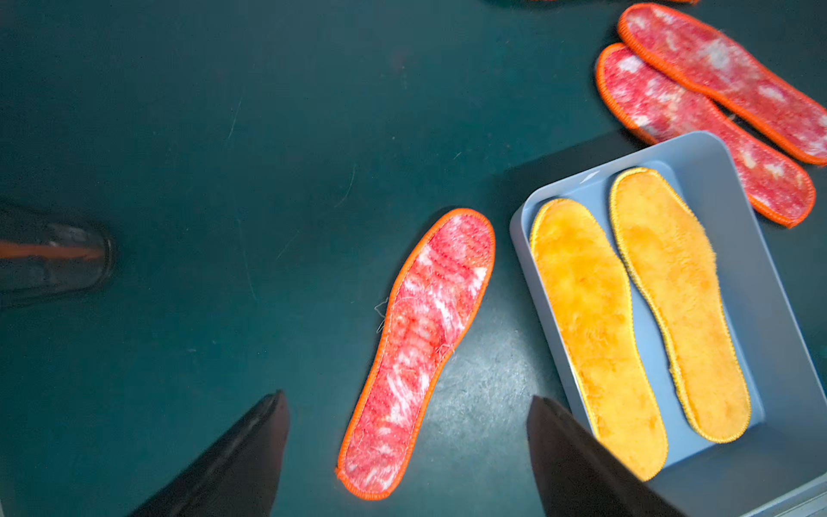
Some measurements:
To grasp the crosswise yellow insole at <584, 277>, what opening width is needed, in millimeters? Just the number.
60

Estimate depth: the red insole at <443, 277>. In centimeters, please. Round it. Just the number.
25

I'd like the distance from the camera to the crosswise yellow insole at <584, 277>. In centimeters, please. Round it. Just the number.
25

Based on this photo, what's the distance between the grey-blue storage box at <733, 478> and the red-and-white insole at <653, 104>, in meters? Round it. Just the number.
0.31

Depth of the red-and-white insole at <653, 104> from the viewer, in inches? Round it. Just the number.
11

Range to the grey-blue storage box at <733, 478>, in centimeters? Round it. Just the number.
24

